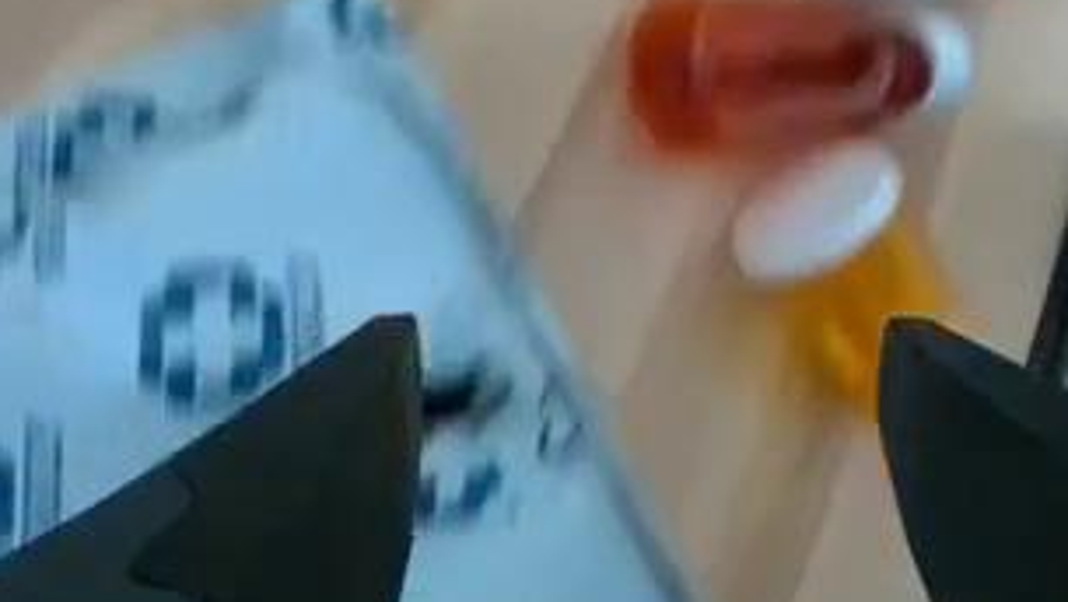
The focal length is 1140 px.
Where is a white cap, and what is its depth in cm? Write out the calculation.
Pixel: (817, 211)
Edges: (740, 261), (896, 167)
Apparent span = √((896 - 740)² + (261 - 167)²) = 182 px
Actual span ≈ 4.9 cm
Distance = focal length · actual span / apparent span = 1140 · 4.9 / 182 = 30.7 cm
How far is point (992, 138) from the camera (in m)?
0.411
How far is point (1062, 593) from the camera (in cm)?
7.5
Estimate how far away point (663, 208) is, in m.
0.317
